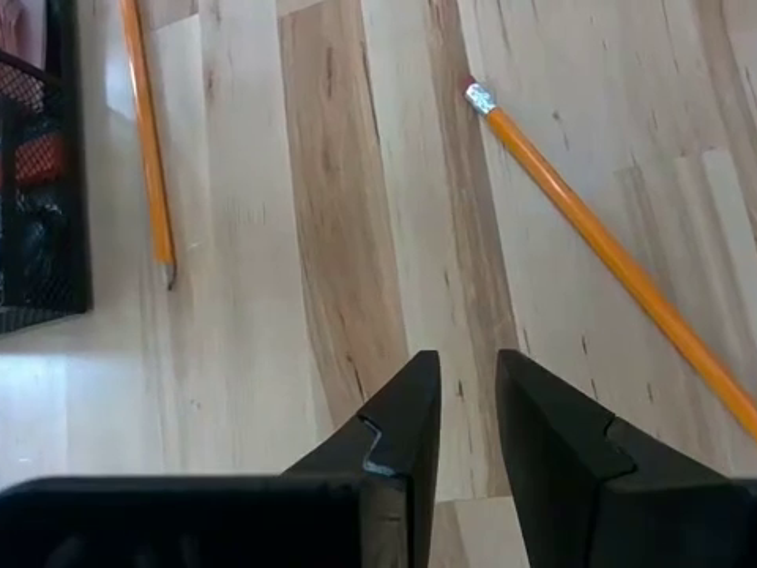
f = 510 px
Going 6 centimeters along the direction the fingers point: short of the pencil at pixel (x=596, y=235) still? yes
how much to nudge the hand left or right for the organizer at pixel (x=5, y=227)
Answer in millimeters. 204 to the left
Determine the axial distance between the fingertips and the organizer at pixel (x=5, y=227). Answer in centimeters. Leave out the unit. 12.7
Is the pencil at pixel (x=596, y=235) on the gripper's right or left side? right
